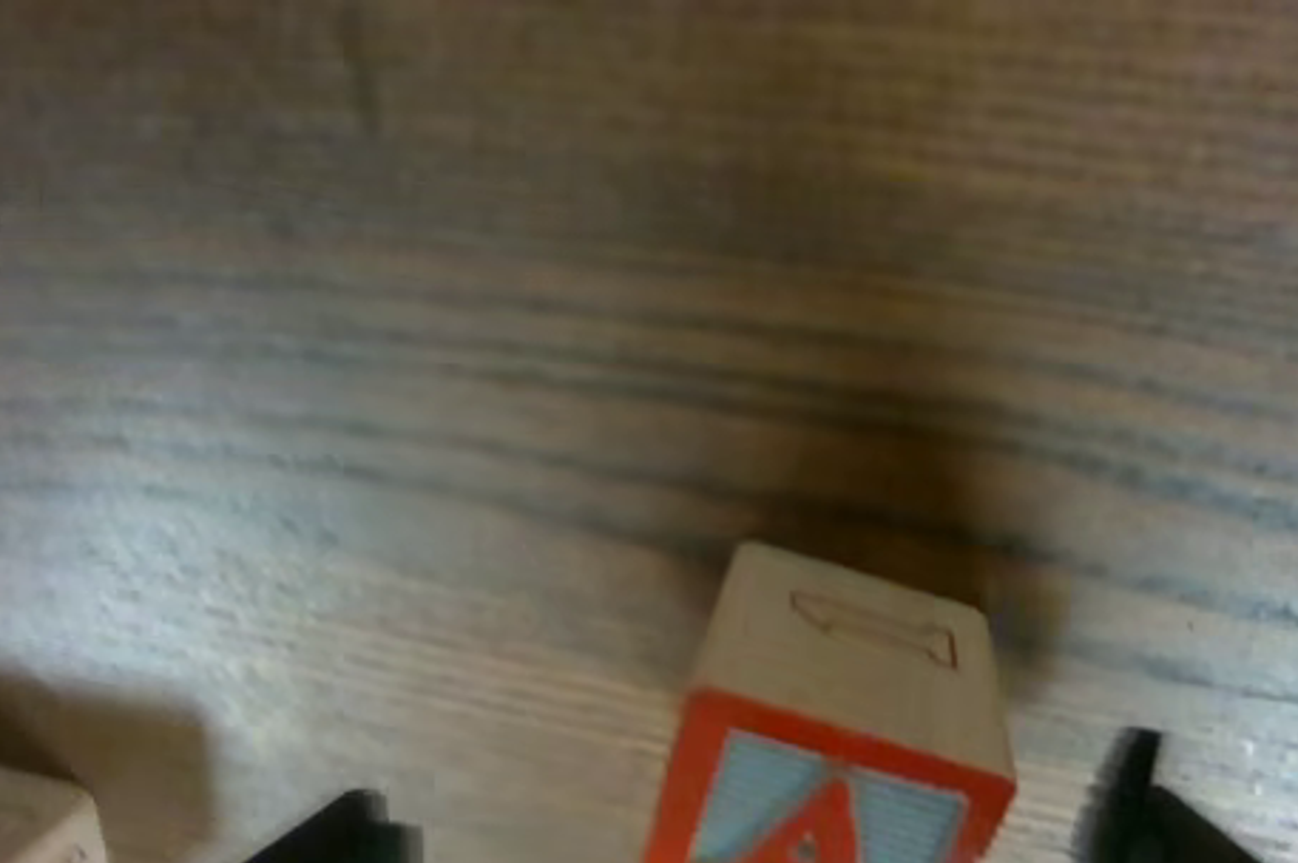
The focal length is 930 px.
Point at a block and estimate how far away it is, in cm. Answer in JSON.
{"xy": [842, 776], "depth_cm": 8.5}
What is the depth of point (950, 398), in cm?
9.8
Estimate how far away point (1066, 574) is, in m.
0.10
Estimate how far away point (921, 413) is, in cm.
9.9
